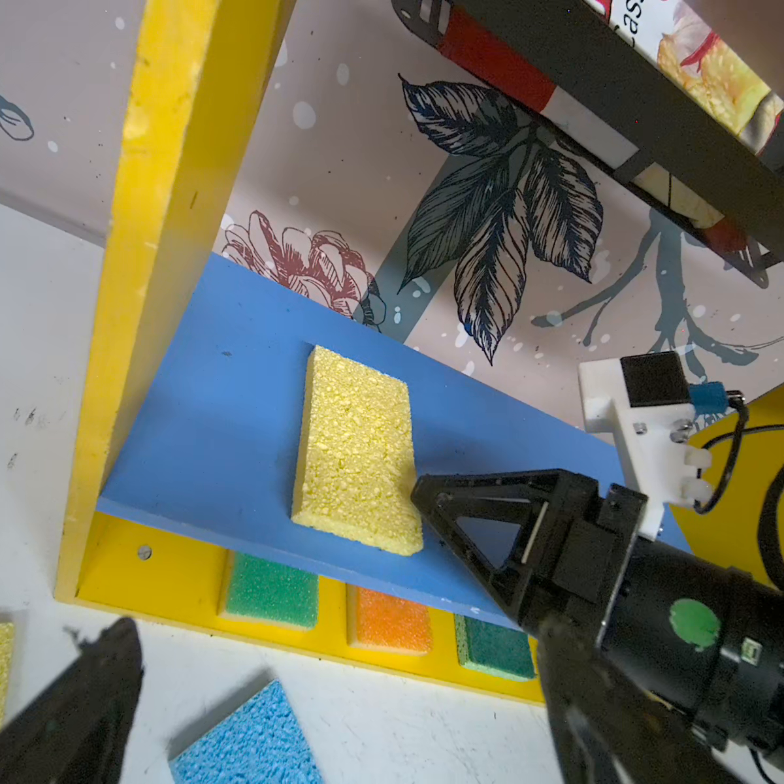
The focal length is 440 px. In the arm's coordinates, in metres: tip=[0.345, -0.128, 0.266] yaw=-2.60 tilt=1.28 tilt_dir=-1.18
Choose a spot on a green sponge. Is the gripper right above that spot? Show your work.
Green sponge: at (268, 592)
Going straight down, the gripper lands at: (124, 773)
Offset right in the picture ~ 0.064 m
Offset up in the picture ~ 0.095 m
Picture right, in the arm's axes = (cos(yaw), sin(yaw)) = (cos(-2.60), sin(-2.60)) = (-0.857, -0.516)
Picture up, in the arm's axes = (-sin(yaw), cos(yaw)) = (0.516, -0.857)
Move = offset right * picture right + offset up * picture up = 0.064 * (-0.857, -0.516) + 0.095 * (0.516, -0.857) = (-0.006, -0.114) m
New position = tip + move = (0.345, -0.128) + (-0.006, -0.114) = (0.339, -0.242) m
Distance to move = sqrt((-0.006)**2 + (-0.114)**2) = 0.114 m
Lined up (within 0.02 m)? 0.114 >= 0.02, so no
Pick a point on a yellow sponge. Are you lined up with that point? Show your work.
Yellow sponge: at (355, 464)
Going straight down, the gripper lands at: (124, 773)
Offset right in the picture ~ 0.064 m
Offset up in the picture ~ 0.120 m
Picture right, in the arm's axes = (cos(yaw), sin(yaw)) = (cos(-2.60), sin(-2.60)) = (-0.857, -0.516)
Picture up, in the arm's axes = (-sin(yaw), cos(yaw)) = (0.516, -0.857)
Move = offset right * picture right + offset up * picture up = 0.064 * (-0.857, -0.516) + 0.120 * (0.516, -0.857) = (0.007, -0.136) m
New position = tip + move = (0.345, -0.128) + (0.007, -0.136) = (0.352, -0.264) m
Distance to move = sqrt(0.007**2 + (-0.136)**2) = 0.136 m
Lined up (within 0.02 m)? 0.136 >= 0.02, so no
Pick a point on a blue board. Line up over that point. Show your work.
Blue board: at (202, 475)
Going straight down, the gripper lands at: (124, 773)
Offset right in the picture ~ -0.017 m, after correcting for the viewing angle (in raw pixels, the point is right of the landing spot)
Offset up in the picture ~ 0.098 m
Picture right, in the arm's axes = (cos(yaw), sin(yaw)) = (cos(-2.60), sin(-2.60)) = (-0.857, -0.516)
Picture up, in the arm's axes = (-sin(yaw), cos(yaw)) = (0.516, -0.857)
Move = offset right * picture right + offset up * picture up = -0.017 * (-0.857, -0.516) + 0.098 * (0.516, -0.857) = (0.065, -0.075) m
New position = tip + move = (0.345, -0.128) + (0.065, -0.075) = (0.410, -0.203) m
Distance to move = sqrt(0.065**2 + (-0.075)**2) = 0.099 m
Lined up before the move (within 0.02 m)? 0.099 >= 0.02, so no
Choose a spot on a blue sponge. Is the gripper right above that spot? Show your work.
Blue sponge: at (255, 747)
Going straight down, the gripper lands at: (124, 773)
Offset right in the picture ~ 0.072 m
Offset up in the picture ~ 0.013 m
Picture right, in the arm's axes = (cos(yaw), sin(yaw)) = (cos(-2.60), sin(-2.60)) = (-0.857, -0.516)
Picture up, in the arm's axes = (-sin(yaw), cos(yaw)) = (0.516, -0.857)
Move = offset right * picture right + offset up * picture up = 0.072 * (-0.857, -0.516) + 0.013 * (0.516, -0.857) = (-0.055, -0.048) m
New position = tip + move = (0.345, -0.128) + (-0.055, -0.048) = (0.290, -0.176) m
Distance to move = sqrt((-0.055)**2 + (-0.048)**2) = 0.073 m
Lined up (within 0.02 m)? 0.073 >= 0.02, so no
